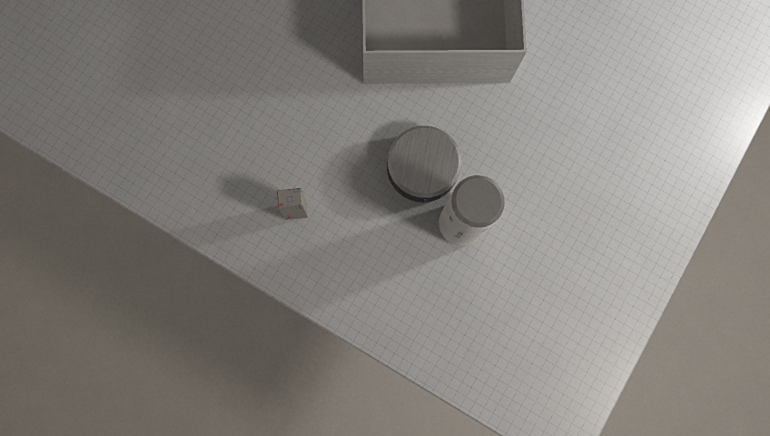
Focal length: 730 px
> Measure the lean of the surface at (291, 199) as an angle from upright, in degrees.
about 90°
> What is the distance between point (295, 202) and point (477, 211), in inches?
about 8 in
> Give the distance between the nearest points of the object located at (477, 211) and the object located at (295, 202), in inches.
about 6 in
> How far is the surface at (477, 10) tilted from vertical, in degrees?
about 90°
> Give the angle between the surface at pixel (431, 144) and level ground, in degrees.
about 0°
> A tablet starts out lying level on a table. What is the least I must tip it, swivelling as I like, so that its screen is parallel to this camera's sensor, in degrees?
about 11°
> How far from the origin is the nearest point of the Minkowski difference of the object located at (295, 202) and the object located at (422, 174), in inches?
about 4 in
